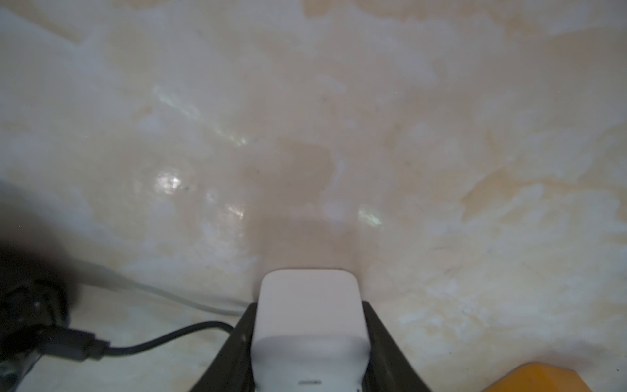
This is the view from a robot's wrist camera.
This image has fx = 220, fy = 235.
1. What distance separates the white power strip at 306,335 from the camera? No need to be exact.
around 67 millimeters
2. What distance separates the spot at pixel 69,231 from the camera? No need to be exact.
around 75 millimeters
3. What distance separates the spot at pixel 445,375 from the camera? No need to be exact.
around 133 millimeters
